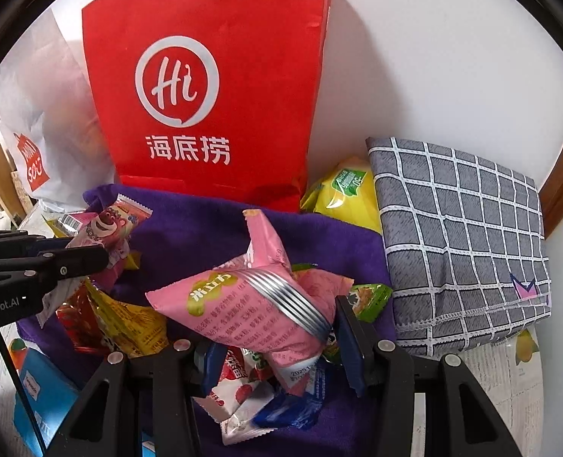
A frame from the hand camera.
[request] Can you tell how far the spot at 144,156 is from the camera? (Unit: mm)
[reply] 209 mm
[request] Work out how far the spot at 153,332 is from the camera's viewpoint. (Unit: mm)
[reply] 111 mm
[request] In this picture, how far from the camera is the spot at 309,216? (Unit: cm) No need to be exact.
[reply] 22 cm
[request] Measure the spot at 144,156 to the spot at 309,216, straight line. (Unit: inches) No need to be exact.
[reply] 7 in
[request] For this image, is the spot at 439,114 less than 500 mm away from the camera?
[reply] yes
